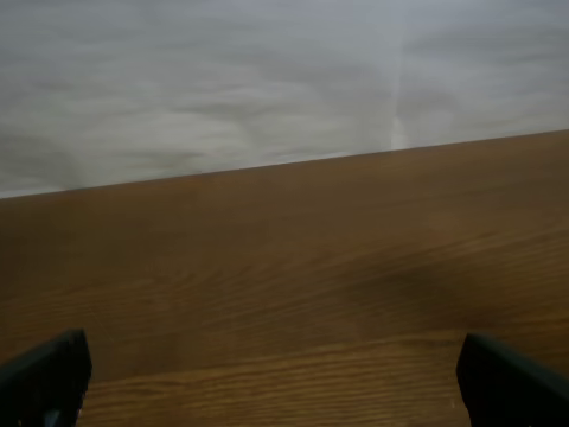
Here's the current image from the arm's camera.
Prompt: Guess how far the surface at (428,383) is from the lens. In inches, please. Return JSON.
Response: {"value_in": 11}

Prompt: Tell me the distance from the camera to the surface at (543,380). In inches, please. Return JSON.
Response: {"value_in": 3}

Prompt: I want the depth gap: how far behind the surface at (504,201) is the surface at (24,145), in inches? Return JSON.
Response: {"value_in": 3}

